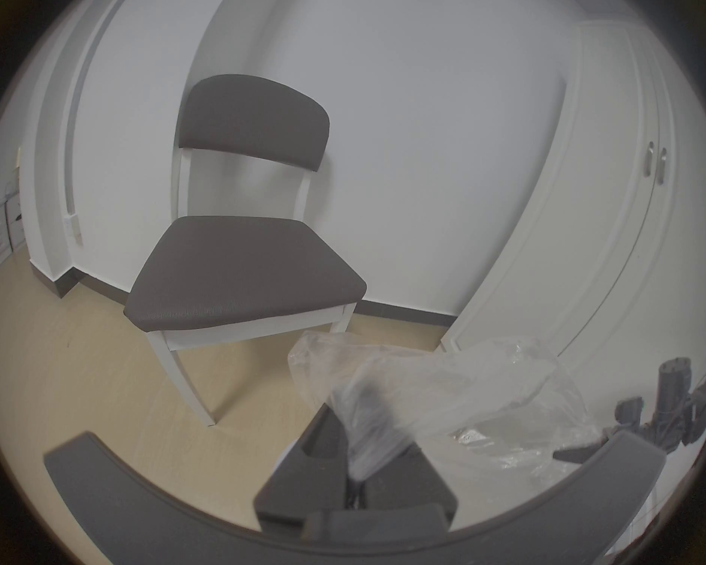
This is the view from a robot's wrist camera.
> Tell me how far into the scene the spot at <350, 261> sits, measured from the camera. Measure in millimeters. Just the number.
829
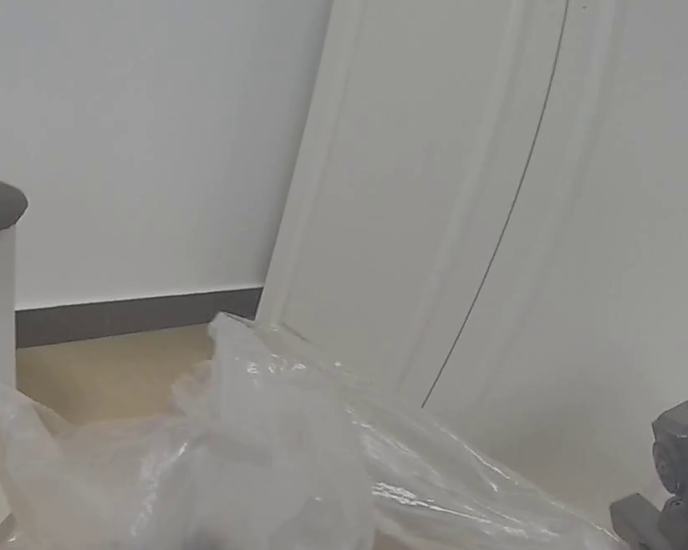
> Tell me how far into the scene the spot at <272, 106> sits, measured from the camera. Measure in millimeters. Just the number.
994
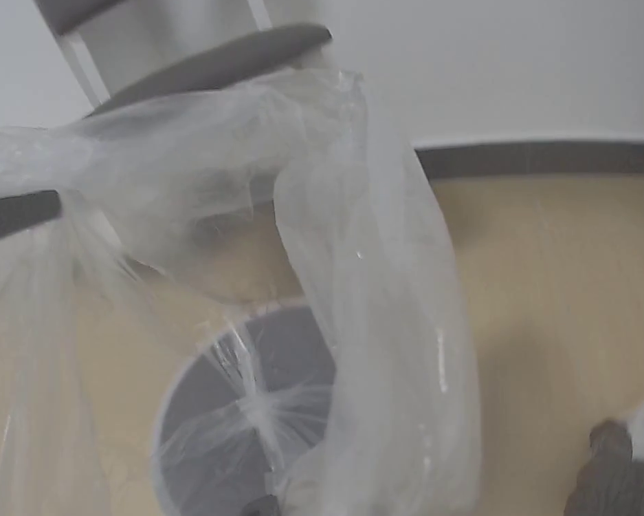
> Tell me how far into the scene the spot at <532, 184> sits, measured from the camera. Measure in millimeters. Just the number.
783
